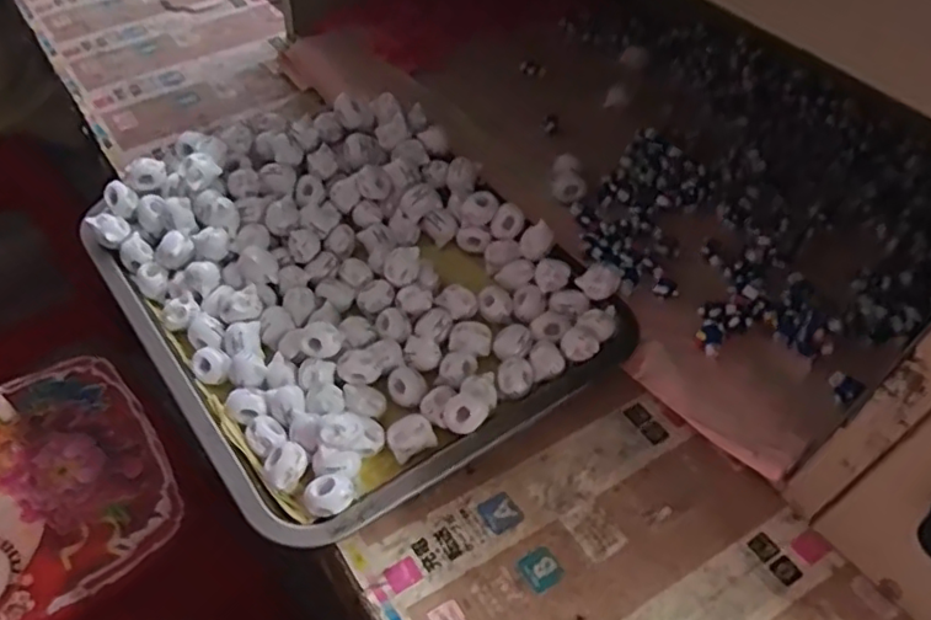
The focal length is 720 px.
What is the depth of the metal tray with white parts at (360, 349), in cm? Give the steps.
Endpoints: (235, 501), (618, 275)
Actual size ≈ 27.7 cm
Size in the image = √((618 − 235)² + (501 − 275)²) = 445 px
Depth = focal length × actual size ÷ size in the image = 720 × 27.7 ÷ 445 = 44.8 cm
